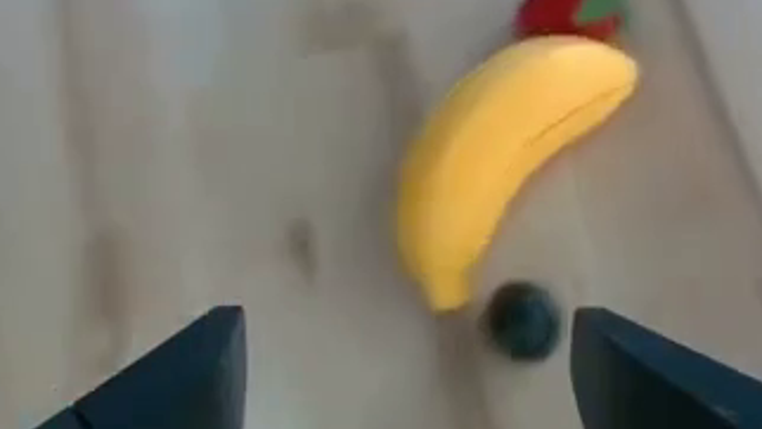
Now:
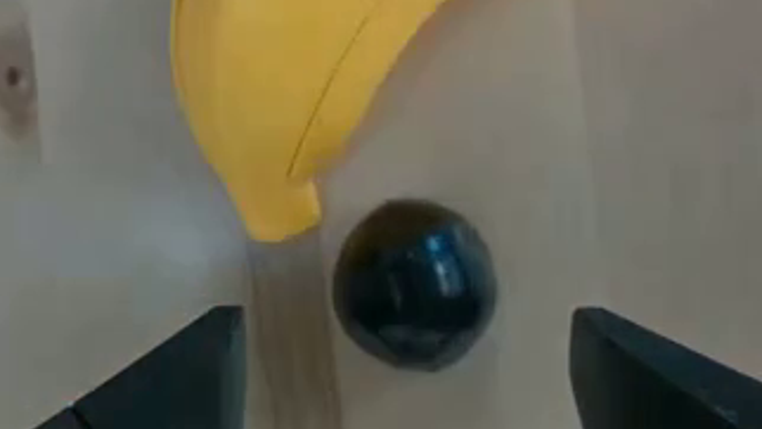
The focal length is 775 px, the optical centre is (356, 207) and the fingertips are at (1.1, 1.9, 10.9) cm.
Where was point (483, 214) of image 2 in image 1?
[552, 288]
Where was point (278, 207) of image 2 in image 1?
[453, 289]
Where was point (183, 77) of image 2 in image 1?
[407, 230]
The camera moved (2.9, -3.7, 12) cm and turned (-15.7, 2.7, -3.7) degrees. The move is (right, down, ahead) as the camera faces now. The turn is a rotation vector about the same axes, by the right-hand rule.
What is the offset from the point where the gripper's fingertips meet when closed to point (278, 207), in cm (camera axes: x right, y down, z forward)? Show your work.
Same point in image 1: (453, 289)
Lens distortion: small
With the camera's turn undone = (453, 289) rotated by (15.7, -2.7, 3.7) degrees = (418, 80)
Parallax in x = 418 - 278 = 140 px
Pixels from centre = 418 - 356 = 62 px
Depth = (focal length * move right - pixels from centre * move ahead) / parallax = (775 * 2.9 - 62 * 12) / 140 = (2247.5 - 744) / 140 = 1503.5 / 140 = 10.7 cm
Right of the camera = (x - centre x) * depth / focal length = (278 - 356) * 10.7 / 775 = -1.1 cm
Down from the camera = (y - centre y) * depth / focal length = (207 - 207) * 10.7 / 775 = 0.0 cm
From the fingertips = (right, down, depth) - fingertips = (-1.1, 0.0, 10.7) - (1.1, 1.9, 10.9) = (-2.2, -1.9, -0.2) cm
If I closed now, would that point be between the fingertips? maybe
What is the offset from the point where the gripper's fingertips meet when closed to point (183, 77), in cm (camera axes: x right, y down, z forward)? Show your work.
Same point in image 1: (407, 230)
Lens distortion: small
With the camera's turn undone = (407, 230) rotated by (15.7, -2.7, 3.7) degrees = (377, 16)
Parallax in x = 377 - 183 = 194 px
Pixels from centre = 377 - 356 = 21 px
Depth = (focal length * move right - pixels from centre * move ahead) / parallax = (775 * 2.9 - 21 * 12) / 194 = (2247.5 - 252) / 194 = 1995.5 / 194 = 10.3 cm
Right of the camera = (x - centre x) * depth / focal length = (183 - 356) * 10.3 / 775 = -2.3 cm
Down from the camera = (y - centre y) * depth / focal length = (77 - 207) * 10.3 / 775 = -1.7 cm
From the fingertips = (right, down, depth) - fingertips = (-2.3, -1.7, 10.3) - (1.1, 1.9, 10.9) = (-3.4, -3.6, -0.6) cm
If I closed now, would that point be between the fingertips? no
